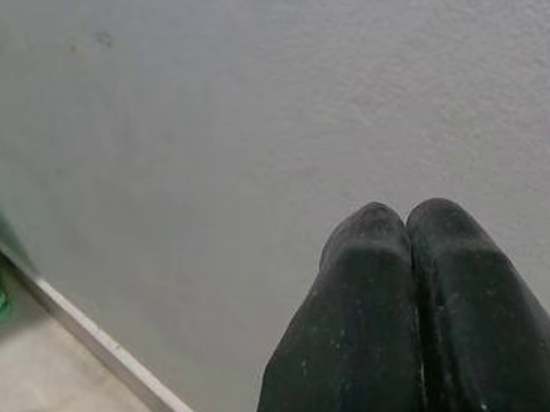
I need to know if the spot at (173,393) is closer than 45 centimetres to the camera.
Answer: No.
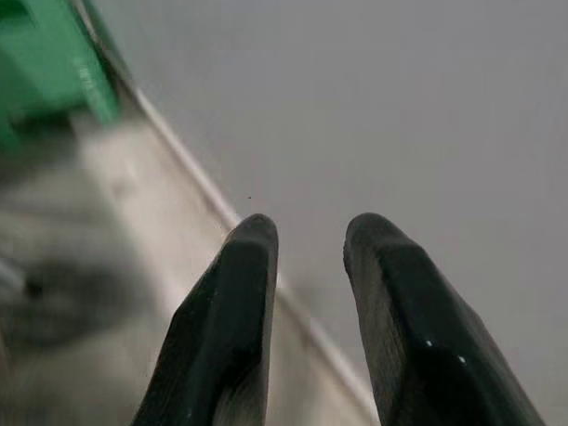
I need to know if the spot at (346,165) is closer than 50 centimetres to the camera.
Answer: Yes.
